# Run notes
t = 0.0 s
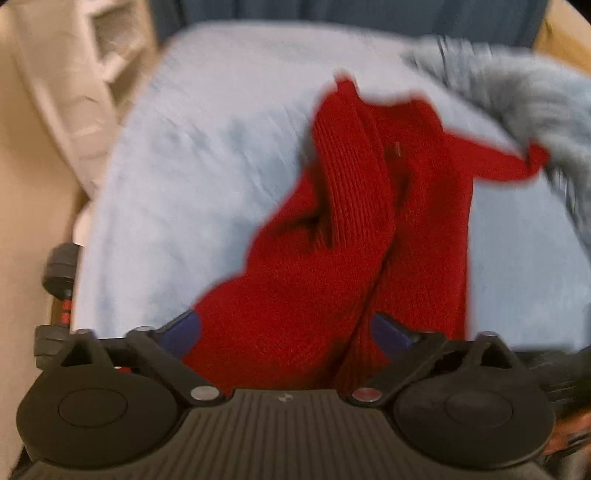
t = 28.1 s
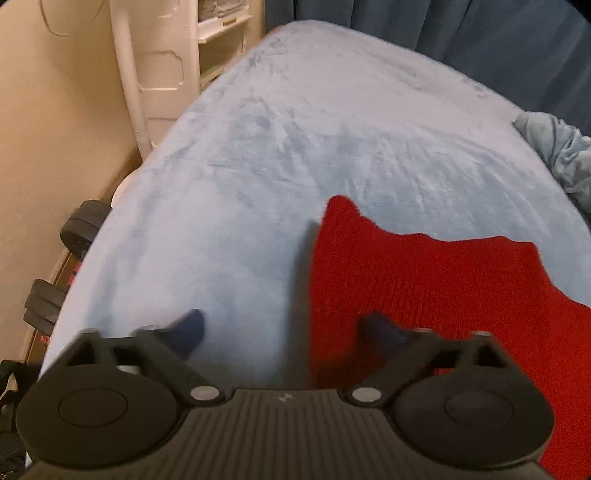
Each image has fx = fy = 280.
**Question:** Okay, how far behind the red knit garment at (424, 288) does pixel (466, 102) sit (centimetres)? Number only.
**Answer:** 39.1

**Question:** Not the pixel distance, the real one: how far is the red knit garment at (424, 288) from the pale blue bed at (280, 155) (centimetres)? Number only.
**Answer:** 19.9

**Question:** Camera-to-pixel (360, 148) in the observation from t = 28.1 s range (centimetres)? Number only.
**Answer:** 32.5

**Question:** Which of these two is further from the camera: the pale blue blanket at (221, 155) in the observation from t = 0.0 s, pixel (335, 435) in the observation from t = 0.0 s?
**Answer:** pale blue blanket at (221, 155) in the observation from t = 0.0 s

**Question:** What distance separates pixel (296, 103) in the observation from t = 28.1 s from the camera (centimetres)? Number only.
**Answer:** 36.4

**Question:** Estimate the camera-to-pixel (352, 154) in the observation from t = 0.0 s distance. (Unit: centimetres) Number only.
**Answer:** 29.1

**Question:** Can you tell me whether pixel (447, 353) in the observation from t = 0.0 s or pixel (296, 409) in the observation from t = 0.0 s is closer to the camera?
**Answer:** pixel (296, 409) in the observation from t = 0.0 s

